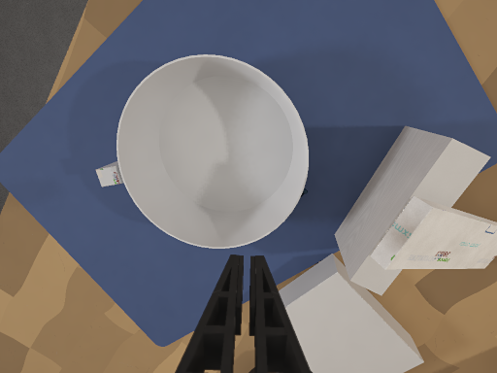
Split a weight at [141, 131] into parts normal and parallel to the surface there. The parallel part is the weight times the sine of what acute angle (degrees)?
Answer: 80°
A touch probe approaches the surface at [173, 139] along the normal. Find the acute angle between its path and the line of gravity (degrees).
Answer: 0°
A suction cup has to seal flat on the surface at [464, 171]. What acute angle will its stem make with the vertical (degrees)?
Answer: 0°
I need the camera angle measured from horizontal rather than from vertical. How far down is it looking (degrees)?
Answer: 71°
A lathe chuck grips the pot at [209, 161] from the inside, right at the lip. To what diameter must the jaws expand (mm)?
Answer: 167 mm
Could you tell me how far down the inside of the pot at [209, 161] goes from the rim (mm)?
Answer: 63 mm
